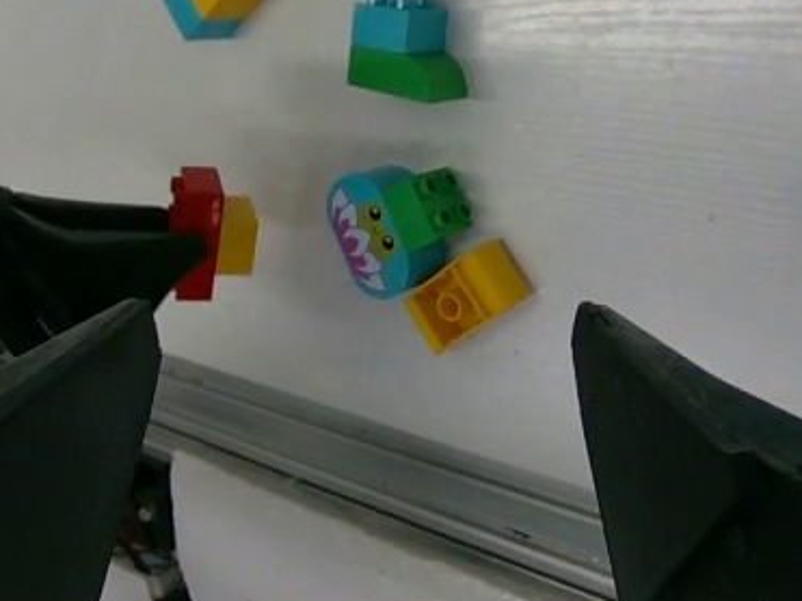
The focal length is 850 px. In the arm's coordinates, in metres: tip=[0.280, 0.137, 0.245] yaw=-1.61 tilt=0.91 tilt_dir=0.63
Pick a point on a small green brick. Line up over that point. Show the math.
Small green brick: at (426, 206)
Spot straight below the gripper: (754, 172)
Gap right in the picture ≈ -0.134 m
Gap up in the picture ≈ -0.025 m
Picture right, in the arm's axes = (cos(yaw), sin(yaw)) = (cos(-1.61), sin(-1.61)) = (-0.039, -0.999)
Picture up, in the arm's axes = (-sin(yaw), cos(yaw)) = (0.999, -0.039)
Move = gap right · picture right + gap up · picture up = -0.134 · (-0.039, -0.999) + (-0.025) · (0.999, -0.039) = (-0.020, 0.135) m
New position = tip + move = (0.280, 0.137) + (-0.020, 0.135) = (0.260, 0.272) m
Distance to move = √((-0.020)² + 0.135²) = 0.136 m
Lined up already (within 0.02 m)? 0.136 ≥ 0.02, so no
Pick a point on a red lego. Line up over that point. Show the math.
Red lego: at (195, 208)
Spot straight below the gripper: (754, 172)
Gap right in the picture ≈ -0.244 m
Gap up in the picture ≈ -0.034 m
Picture right, in the arm's axes = (cos(yaw), sin(yaw)) = (cos(-1.61), sin(-1.61)) = (-0.039, -0.999)
Picture up, in the arm's axes = (-sin(yaw), cos(yaw)) = (0.999, -0.039)
Move = gap right · picture right + gap up · picture up = -0.244 · (-0.039, -0.999) + (-0.034) · (0.999, -0.039) = (-0.024, 0.245) m
New position = tip + move = (0.280, 0.137) + (-0.024, 0.245) = (0.256, 0.382) m
Distance to move = √((-0.024)² + 0.245²) = 0.246 m
Lined up already (within 0.02 m)? 0.246 ≥ 0.02, so no
